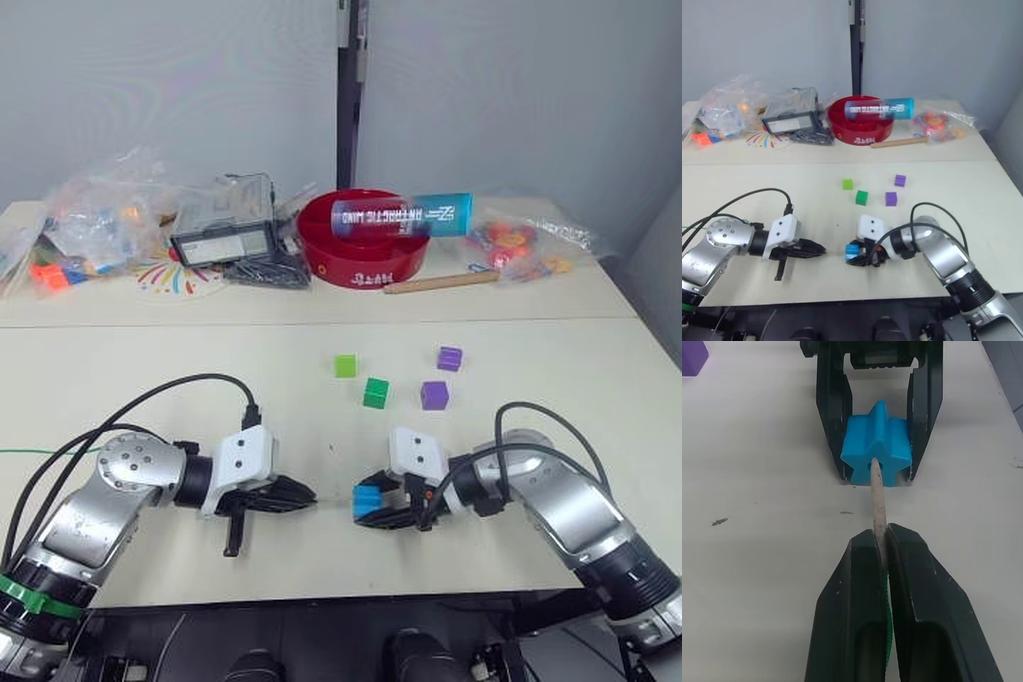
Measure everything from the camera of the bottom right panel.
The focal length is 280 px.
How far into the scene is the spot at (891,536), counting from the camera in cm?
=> 8.6
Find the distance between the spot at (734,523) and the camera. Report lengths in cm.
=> 13.3
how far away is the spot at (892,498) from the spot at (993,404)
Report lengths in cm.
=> 10.2
